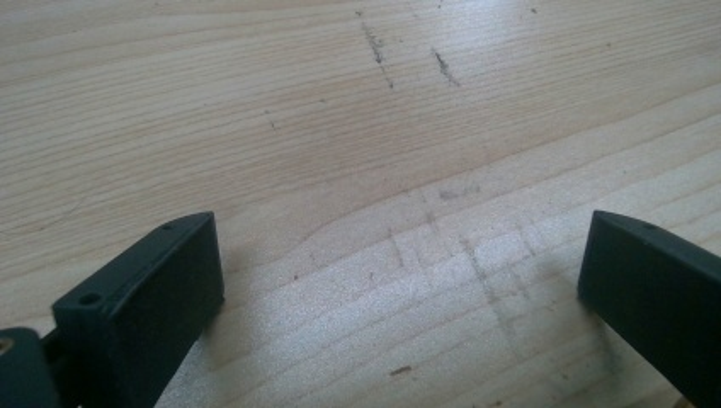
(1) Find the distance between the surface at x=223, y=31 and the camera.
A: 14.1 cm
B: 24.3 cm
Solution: A
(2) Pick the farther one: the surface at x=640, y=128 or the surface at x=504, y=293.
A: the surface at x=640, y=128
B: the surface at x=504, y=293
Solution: A
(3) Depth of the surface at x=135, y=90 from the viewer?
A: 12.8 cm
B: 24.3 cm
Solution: A
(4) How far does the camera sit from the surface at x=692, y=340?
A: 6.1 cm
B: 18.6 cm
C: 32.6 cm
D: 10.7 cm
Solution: A
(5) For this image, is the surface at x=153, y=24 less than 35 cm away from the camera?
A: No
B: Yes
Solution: B
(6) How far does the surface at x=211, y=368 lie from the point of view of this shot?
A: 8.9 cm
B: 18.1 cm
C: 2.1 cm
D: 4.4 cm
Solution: A
